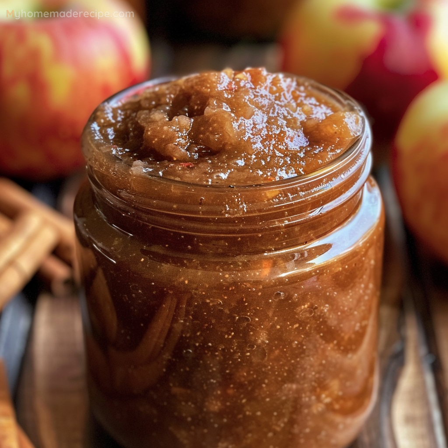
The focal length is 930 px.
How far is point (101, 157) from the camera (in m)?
0.22
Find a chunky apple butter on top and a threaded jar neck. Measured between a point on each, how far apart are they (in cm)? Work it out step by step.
Chunky apple butter on top: pixel (229, 127), depth ≈ 21.9 cm
Threaded jar neck: pixel (228, 202), depth ≈ 21.0 cm
Offset in the image plane ≈ 1.8 cm
Depth offset = 21.9 - 21.0 = 0.9 cm
Total distance = √(offset in the image plane² + depth offset²) = √(1.8² + 0.9²) = 2.0 cm
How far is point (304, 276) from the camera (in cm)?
21.7
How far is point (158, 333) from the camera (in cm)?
22.4
